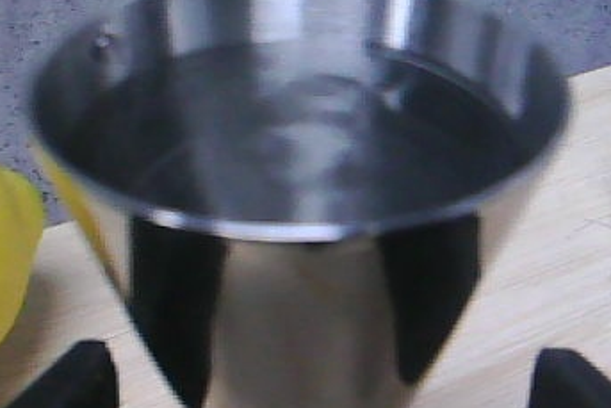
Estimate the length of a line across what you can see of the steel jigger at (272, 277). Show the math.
Actual size ≈ 3.6 cm
Edges: (51, 181), (440, 350)
Apparent size = √((440 − 51)² + (350 − 181)²) = 424 px
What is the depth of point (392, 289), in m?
0.065
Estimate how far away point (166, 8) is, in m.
0.090
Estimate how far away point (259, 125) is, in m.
0.088
